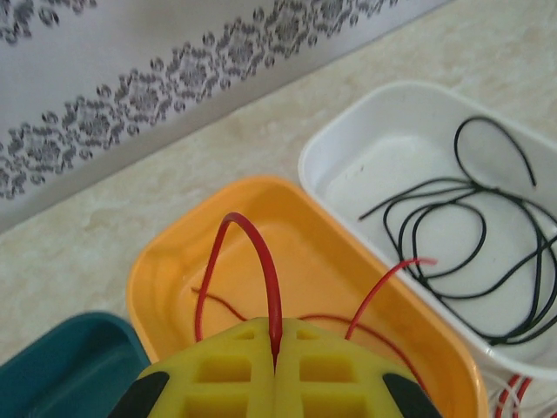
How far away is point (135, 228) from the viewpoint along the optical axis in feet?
1.224

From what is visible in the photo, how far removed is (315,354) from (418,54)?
0.453 meters

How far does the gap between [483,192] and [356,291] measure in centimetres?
15.2

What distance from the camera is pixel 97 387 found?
291 millimetres

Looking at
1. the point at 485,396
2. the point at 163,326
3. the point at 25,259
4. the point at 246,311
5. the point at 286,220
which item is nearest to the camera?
the point at 485,396

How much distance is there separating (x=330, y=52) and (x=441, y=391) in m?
0.390

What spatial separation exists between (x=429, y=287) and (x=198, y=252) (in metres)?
0.202

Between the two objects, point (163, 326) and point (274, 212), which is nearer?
point (163, 326)

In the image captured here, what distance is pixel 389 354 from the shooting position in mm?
263

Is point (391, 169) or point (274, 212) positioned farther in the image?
point (391, 169)

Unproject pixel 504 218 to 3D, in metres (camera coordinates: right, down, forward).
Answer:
(0.204, 0.005, 0.298)

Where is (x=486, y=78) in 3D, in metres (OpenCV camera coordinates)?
(0.244, -0.151, 0.385)

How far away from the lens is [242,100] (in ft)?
1.411

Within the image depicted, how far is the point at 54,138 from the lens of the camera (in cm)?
35.6

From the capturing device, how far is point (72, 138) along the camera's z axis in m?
0.366

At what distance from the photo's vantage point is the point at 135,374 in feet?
0.951

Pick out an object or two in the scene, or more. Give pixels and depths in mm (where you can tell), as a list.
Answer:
- red cable [268,266]
- white tray [331,148]: 324 mm

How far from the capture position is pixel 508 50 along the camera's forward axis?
0.401 metres
